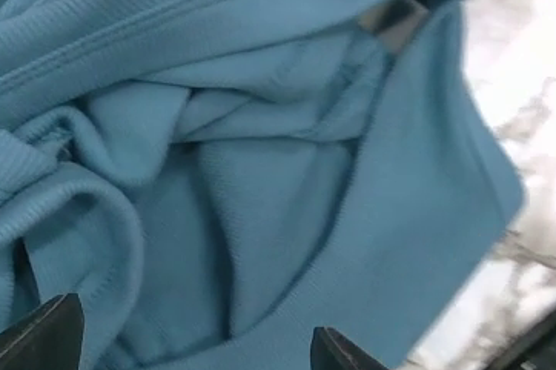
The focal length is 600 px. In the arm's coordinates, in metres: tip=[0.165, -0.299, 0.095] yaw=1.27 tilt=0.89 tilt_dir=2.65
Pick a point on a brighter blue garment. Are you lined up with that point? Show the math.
Brighter blue garment: at (205, 157)
Spot straight below the gripper: (154, 319)
Gap right in the image ~ 0.016 m
Gap up in the image ~ 0.056 m
Image right, in the arm's axes = (cos(yaw), sin(yaw)) = (cos(1.27), sin(1.27)) = (0.296, 0.955)
Image up, in the arm's axes = (-sin(yaw), cos(yaw)) = (-0.955, 0.296)
Move = gap right * image right + gap up * image up = 0.016 * (0.296, 0.955) + 0.056 * (-0.955, 0.296) = (-0.049, 0.032) m
New position = tip + move = (0.165, -0.299) + (-0.049, 0.032) = (0.116, -0.267) m
Length of the move = sqrt((-0.049)**2 + 0.032**2) = 0.059 m
Lined up (within 0.02 m)? 0.059 >= 0.02, so no
